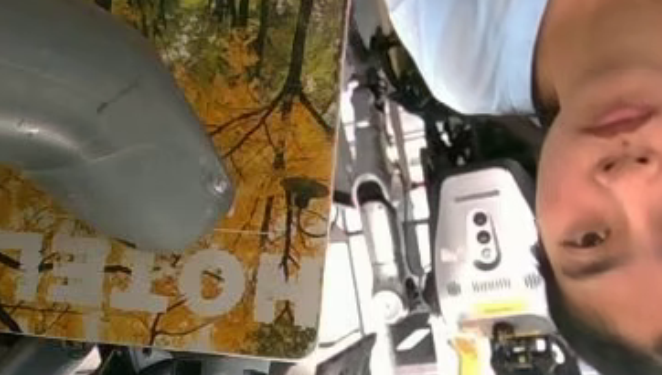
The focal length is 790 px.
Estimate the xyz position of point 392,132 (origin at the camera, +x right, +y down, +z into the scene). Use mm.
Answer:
(147, -135, 2110)

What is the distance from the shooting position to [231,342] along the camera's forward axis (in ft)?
0.389

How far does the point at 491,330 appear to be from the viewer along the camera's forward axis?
75.09 inches

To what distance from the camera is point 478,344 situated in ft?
6.314

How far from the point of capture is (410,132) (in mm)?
2090

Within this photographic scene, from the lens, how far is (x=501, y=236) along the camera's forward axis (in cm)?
182.9

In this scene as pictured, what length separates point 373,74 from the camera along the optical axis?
2.143 meters

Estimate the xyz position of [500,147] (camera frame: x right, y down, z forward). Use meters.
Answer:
(0.376, -0.085, 1.921)

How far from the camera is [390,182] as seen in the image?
2.099 metres

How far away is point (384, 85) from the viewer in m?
2.130

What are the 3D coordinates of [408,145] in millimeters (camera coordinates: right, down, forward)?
(187, -101, 2090)

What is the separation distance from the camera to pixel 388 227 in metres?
2.079
